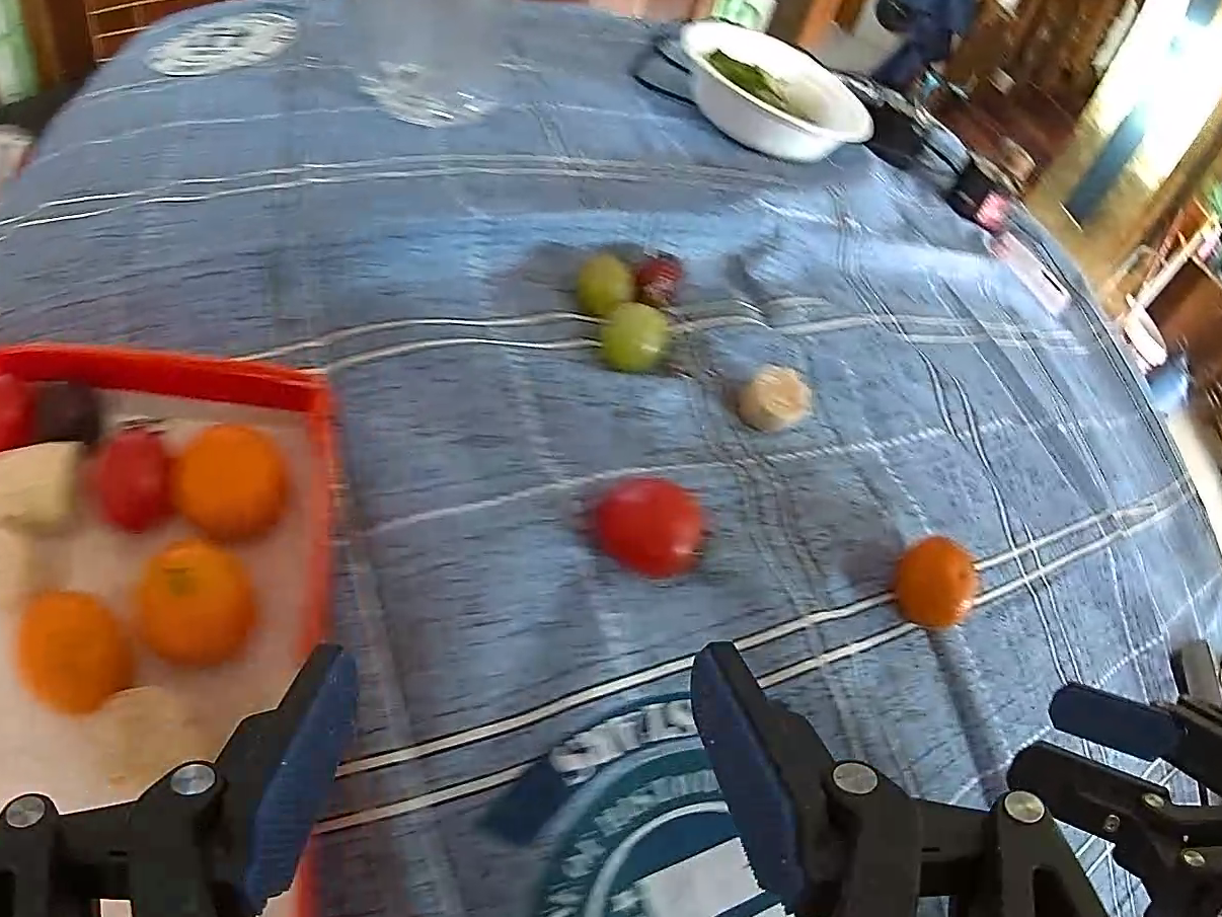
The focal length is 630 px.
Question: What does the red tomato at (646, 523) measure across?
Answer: Roughly 35 millimetres.

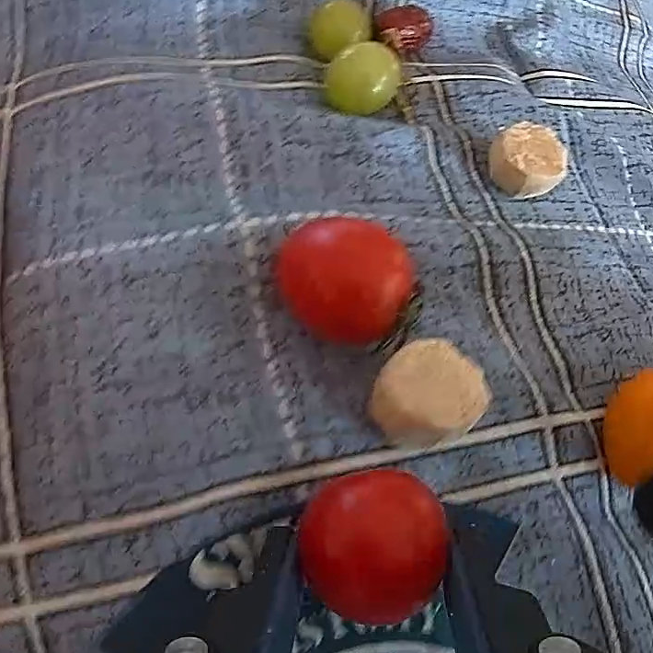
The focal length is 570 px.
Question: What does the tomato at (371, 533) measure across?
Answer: Roughly 30 millimetres.

